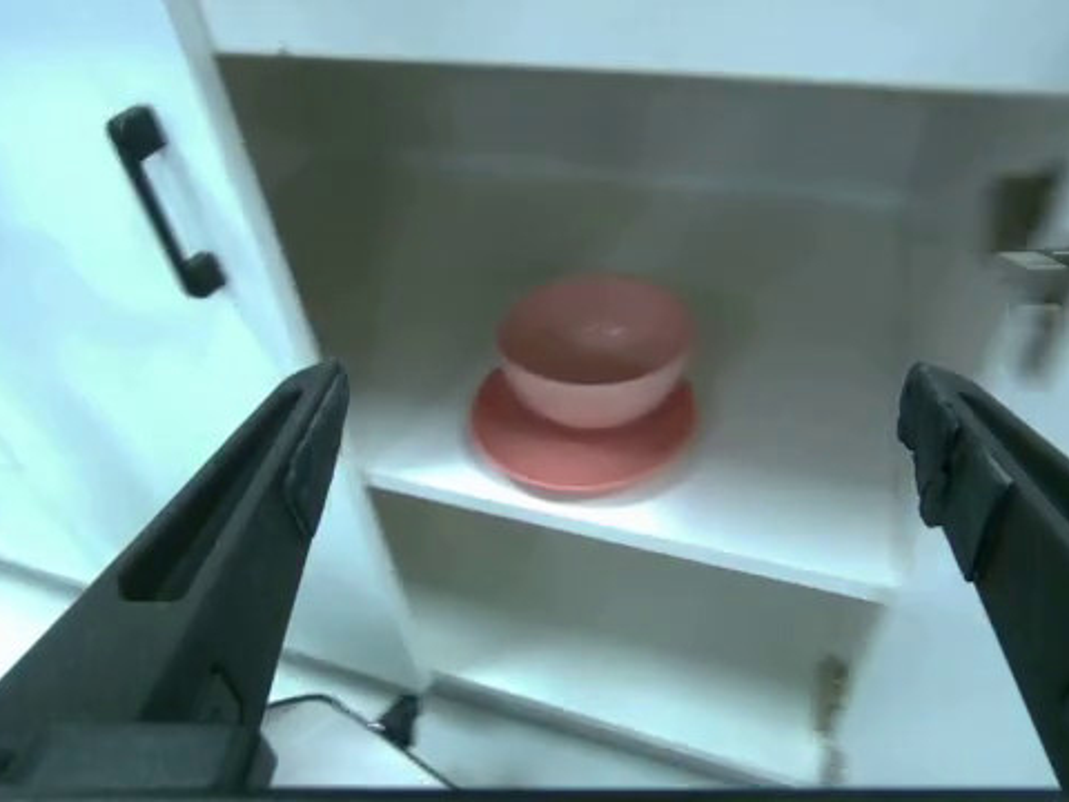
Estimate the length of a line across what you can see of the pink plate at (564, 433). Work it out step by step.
Actual span: about 15.1 cm
Edge pixels: (472, 428), (686, 441)
Span in the image = sqrt((686 - 472)^2 + (441 - 428)^2) = 214 px
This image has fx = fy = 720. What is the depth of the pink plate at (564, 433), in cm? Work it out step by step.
Depth = focal length * actual span / span in the image = 720 * 15.1 / 214 = 50.8 cm
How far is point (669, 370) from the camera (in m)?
0.464
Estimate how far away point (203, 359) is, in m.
0.456
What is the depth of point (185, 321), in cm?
43.6
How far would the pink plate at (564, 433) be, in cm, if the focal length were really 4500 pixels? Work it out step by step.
Depth = focal length * actual span / span in the image = 4500 * 15.1 / 214 = 317.5 cm
